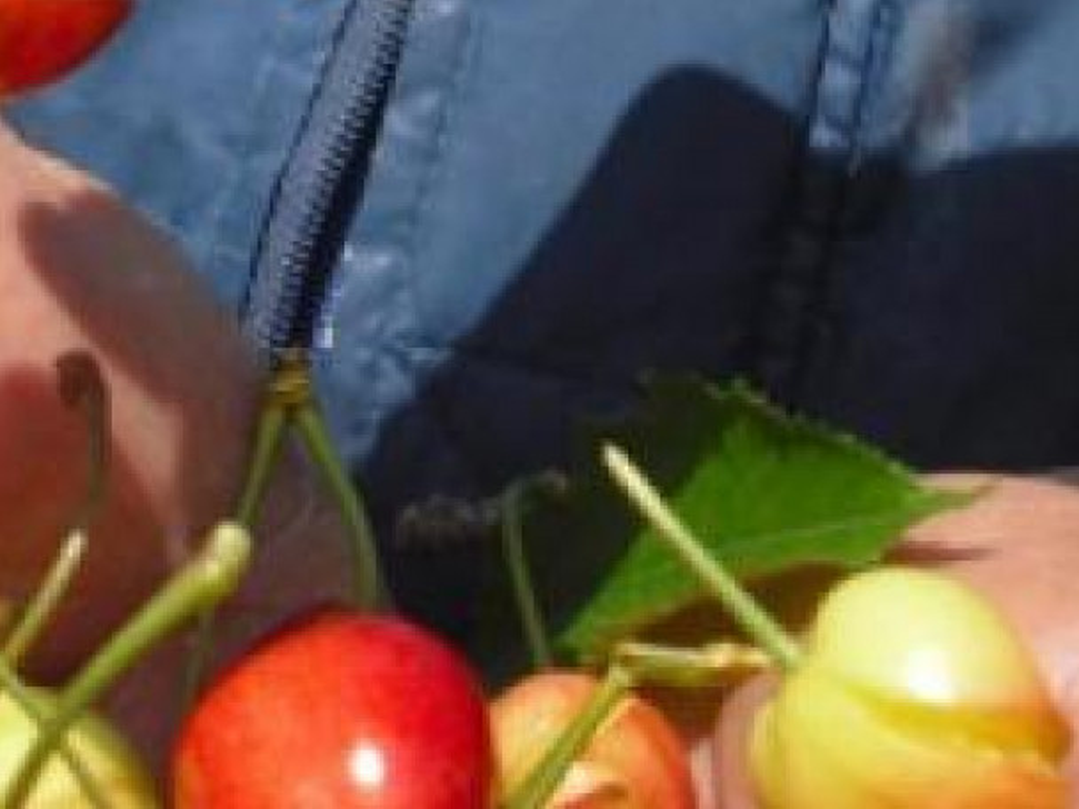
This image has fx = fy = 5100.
### Which object, the green leaf at column 724, row 506 or the jacket zipper, has more distance to the camera? Format: JSON
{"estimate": "jacket zipper"}

### Which object, pixel column 881, row 48 or the cherry stem at column 247, row 520, has more distance to the camera? Format: JSON
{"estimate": "pixel column 881, row 48"}

### Depth to pixel column 705, row 245, please. [cm] Format: JSON
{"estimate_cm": 48.2}

### Estimate how far the cherry stem at column 247, row 520 lies from the green leaf at column 724, row 506 in the physical scene. [cm] Format: JSON
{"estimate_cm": 3.9}

### Camera-to-pixel column 350, row 110 range, in cm? Format: JSON
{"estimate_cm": 48.8}

### what depth is pixel column 964, row 22 at
[cm] Format: JSON
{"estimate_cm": 47.8}

### Determine the distance from pixel column 881, row 48 to the jacket zipper at column 330, row 162. [cm] Format: JSON
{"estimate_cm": 5.3}

